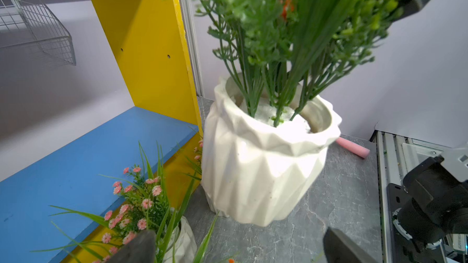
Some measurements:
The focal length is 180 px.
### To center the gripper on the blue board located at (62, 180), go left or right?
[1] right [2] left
[2]

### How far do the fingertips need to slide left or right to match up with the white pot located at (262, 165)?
right 1.5 centimetres

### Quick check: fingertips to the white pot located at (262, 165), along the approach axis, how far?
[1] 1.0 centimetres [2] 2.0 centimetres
[2]

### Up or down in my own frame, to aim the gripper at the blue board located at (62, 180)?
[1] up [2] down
[2]

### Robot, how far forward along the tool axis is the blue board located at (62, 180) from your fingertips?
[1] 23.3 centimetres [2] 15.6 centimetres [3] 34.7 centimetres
[2]

